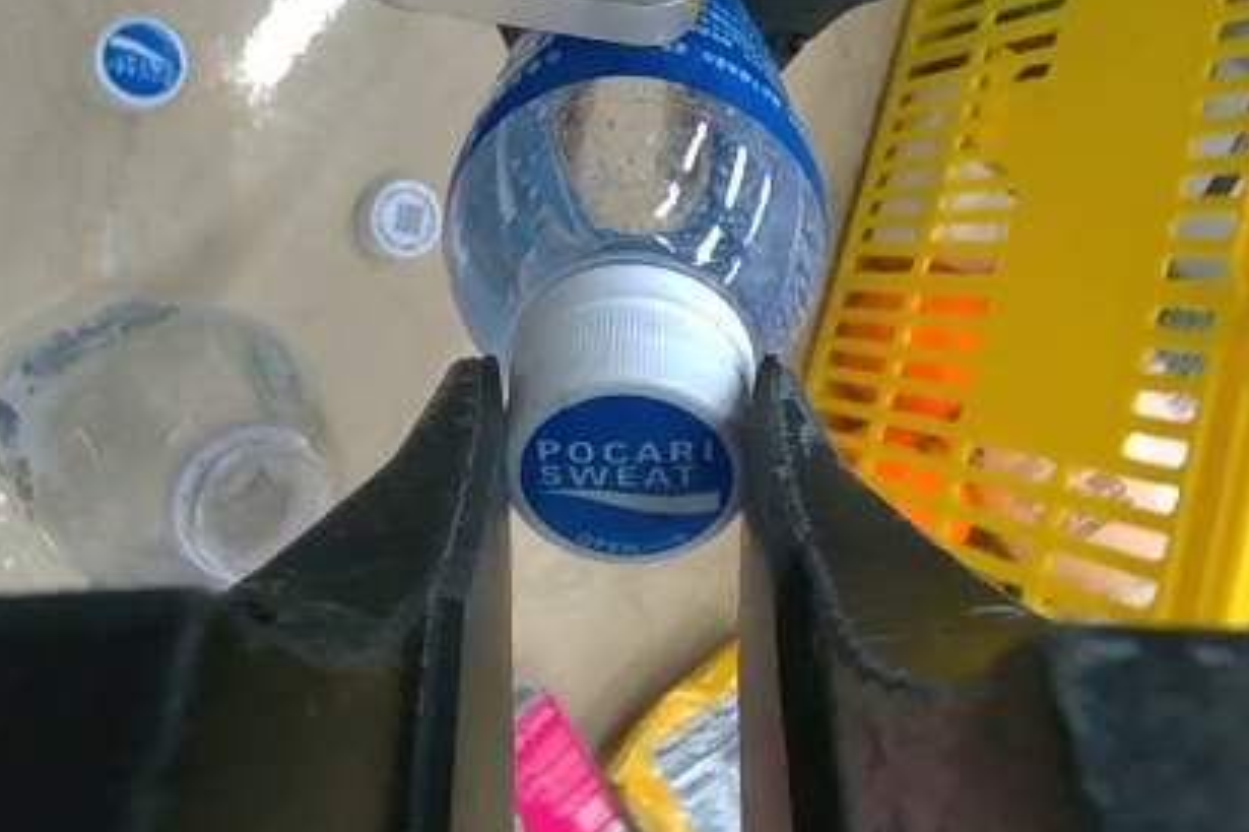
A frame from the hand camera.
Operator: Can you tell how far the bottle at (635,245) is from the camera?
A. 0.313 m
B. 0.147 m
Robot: B.
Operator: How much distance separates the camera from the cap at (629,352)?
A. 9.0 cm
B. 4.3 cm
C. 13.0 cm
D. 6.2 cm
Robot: C.
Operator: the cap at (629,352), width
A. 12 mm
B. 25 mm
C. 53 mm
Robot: B.
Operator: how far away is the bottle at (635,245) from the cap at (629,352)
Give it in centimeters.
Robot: 2.1 cm
